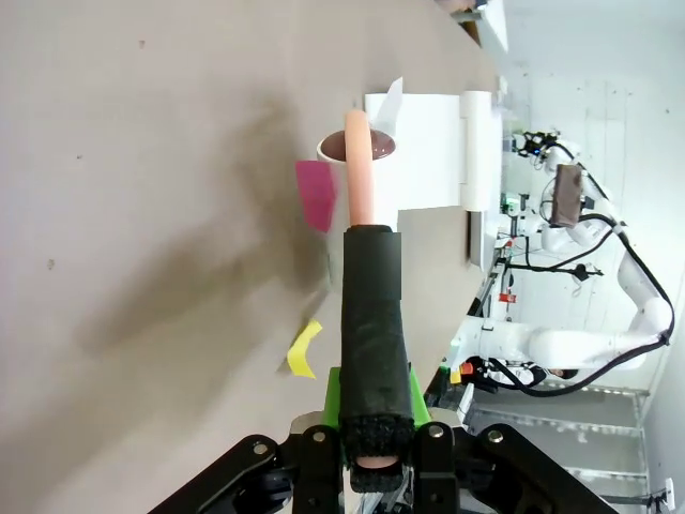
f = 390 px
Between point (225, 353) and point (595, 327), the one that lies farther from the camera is point (595, 327).
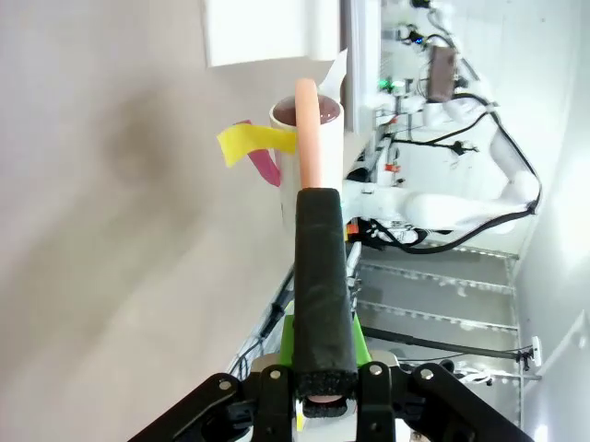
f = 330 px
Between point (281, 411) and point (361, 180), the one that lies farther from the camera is point (361, 180).
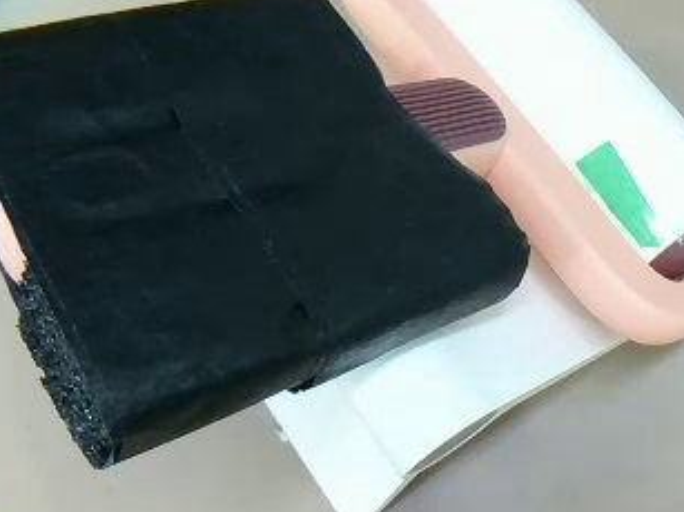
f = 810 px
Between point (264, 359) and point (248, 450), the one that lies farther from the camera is point (248, 450).
